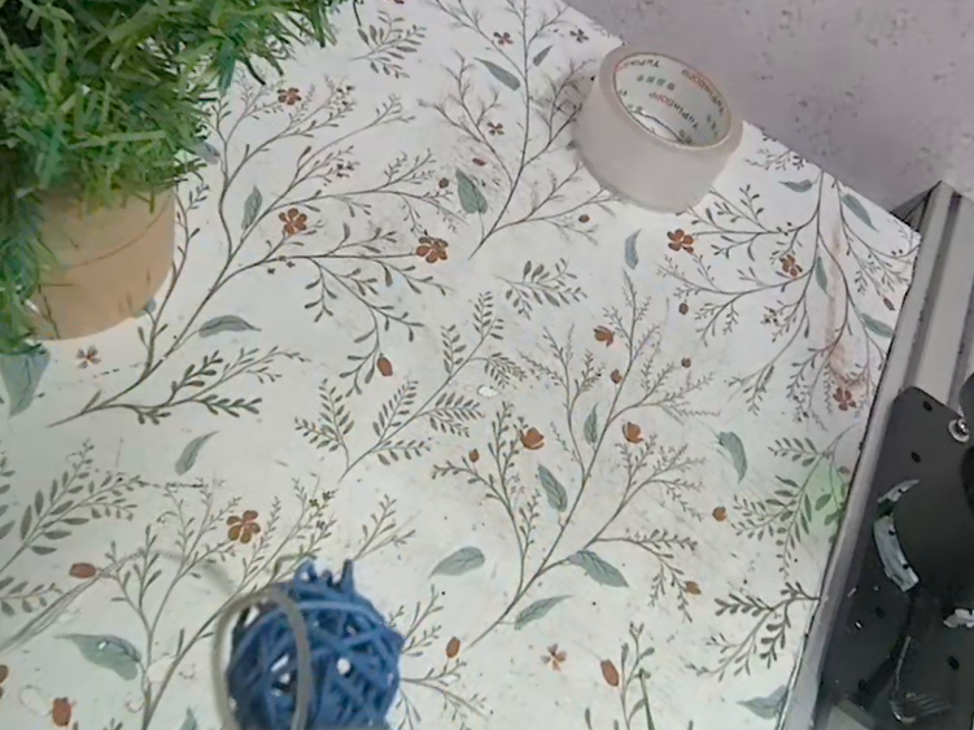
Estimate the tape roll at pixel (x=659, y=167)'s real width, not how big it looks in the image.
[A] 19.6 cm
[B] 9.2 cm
B
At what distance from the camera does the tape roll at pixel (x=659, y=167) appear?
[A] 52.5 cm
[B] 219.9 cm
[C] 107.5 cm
A
